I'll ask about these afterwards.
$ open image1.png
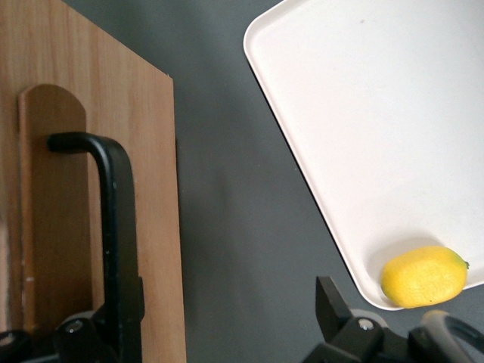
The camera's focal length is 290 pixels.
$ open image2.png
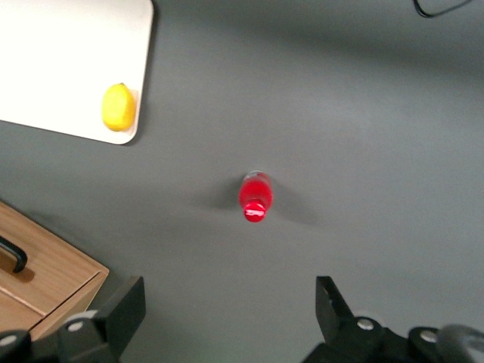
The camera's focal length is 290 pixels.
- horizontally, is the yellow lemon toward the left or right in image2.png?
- left
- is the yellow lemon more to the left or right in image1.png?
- right
